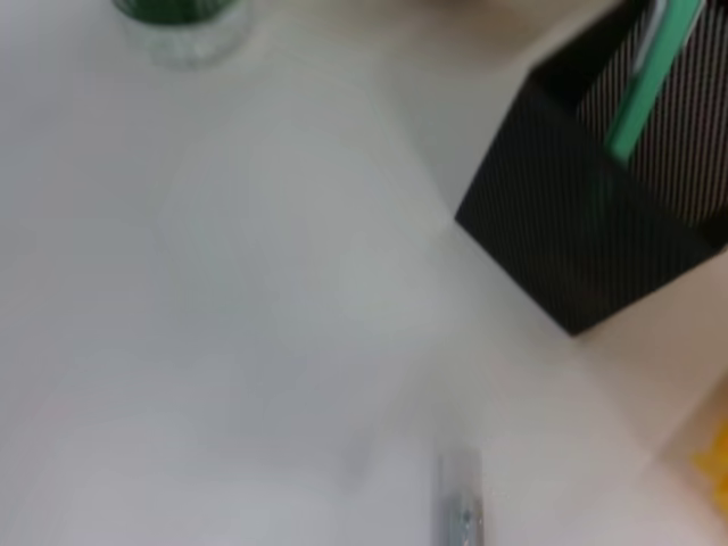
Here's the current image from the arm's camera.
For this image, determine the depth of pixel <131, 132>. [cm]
30.1
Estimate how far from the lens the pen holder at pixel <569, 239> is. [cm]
22.7
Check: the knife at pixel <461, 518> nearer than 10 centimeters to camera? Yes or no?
no
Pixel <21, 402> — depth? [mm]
261
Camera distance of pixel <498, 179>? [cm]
23.3
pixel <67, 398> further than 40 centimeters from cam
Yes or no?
no
